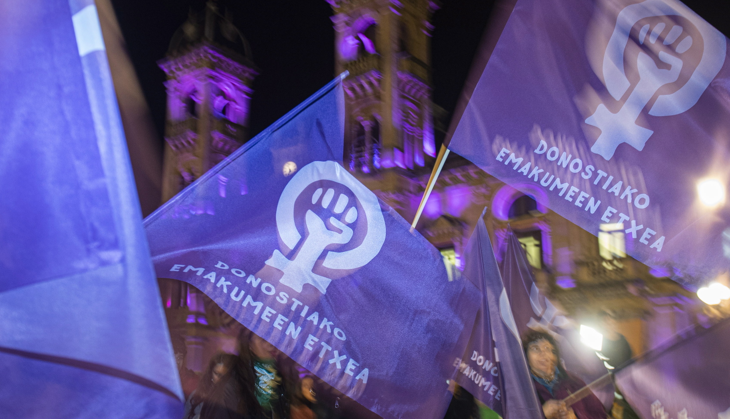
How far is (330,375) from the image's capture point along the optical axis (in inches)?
182

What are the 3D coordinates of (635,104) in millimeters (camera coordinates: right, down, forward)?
(1628, -634, 4728)

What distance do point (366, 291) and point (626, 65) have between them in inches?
84.2

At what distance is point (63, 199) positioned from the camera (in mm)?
1931

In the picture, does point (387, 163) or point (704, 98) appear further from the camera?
point (387, 163)

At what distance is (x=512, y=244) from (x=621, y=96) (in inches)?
70.8

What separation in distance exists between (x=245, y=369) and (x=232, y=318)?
53 centimetres

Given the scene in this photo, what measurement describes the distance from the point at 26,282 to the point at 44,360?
7.8 inches

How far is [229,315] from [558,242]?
83.2ft

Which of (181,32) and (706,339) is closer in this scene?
(706,339)

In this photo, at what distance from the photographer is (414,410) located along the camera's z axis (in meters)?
4.81

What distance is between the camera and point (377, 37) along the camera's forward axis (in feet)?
114

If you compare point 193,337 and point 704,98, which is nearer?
point 704,98

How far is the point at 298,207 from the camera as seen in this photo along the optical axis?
4.93 m

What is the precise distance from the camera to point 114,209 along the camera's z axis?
74.9 inches

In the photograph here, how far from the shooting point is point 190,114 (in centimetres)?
4558

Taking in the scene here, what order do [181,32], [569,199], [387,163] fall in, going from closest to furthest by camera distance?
[569,199] < [387,163] < [181,32]

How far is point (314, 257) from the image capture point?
4846mm

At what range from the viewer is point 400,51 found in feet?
113

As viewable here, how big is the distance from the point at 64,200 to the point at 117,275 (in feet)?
0.86

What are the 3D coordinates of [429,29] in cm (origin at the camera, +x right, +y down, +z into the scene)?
(304, -856, 3694)

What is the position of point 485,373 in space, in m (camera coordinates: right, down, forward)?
(0.87, 1.18, 5.55)

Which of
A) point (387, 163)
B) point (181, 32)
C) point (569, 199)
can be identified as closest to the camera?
point (569, 199)
